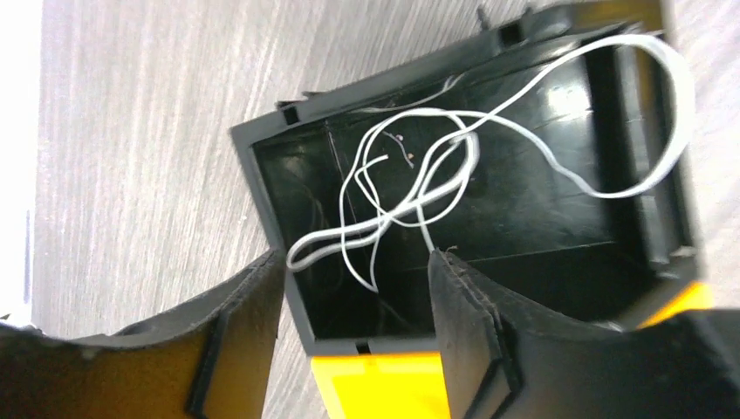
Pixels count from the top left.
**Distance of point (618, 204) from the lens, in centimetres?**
~18.8 cm.

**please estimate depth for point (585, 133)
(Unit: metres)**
~0.188 m.

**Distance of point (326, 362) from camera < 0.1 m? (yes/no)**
No.

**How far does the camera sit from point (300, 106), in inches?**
~6.1 in.

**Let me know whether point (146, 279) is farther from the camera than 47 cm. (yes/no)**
No.

